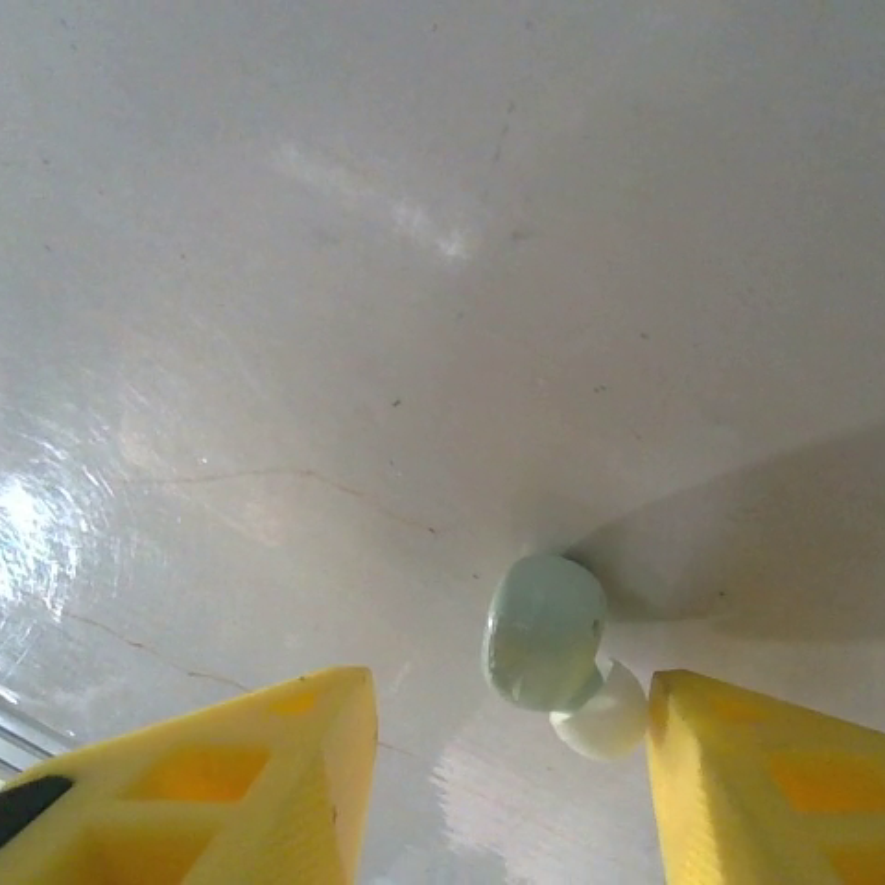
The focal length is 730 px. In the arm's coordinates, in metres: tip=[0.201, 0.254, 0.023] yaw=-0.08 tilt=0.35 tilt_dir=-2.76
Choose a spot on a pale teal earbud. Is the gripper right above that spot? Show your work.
Pale teal earbud: pixel (548, 609)
Where the gripper would land: (535, 639)
Error right in the image ≈ 0.004 m
Error up in the image ≈ 0.017 m
Image right, in the arm's axes = (cos(yaw), sin(yaw)) = (cos(-0.08), sin(-0.08)) = (0.997, -0.080)
Image up, in the arm's axes = (-sin(yaw), cos(yaw)) = (0.080, 0.997)
Move = error right · image right + error up · image up = 0.004 · (0.997, -0.080) + 0.017 · (0.080, 0.997) = (0.005, 0.017) m
Goal = tip + move = (0.201, 0.254) + (0.005, 0.017) = (0.206, 0.271) m
Distance to move = √(0.005² + 0.017²) = 0.018 m
Lined up (within 0.02 m)? 0.018 < 0.02, so yes
